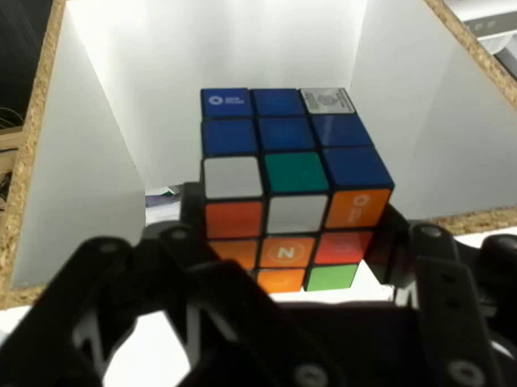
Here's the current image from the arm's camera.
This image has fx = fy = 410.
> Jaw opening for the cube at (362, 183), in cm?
1.9 cm.
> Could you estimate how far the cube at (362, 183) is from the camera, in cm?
13.4 cm.
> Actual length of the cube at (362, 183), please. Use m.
0.028 m.
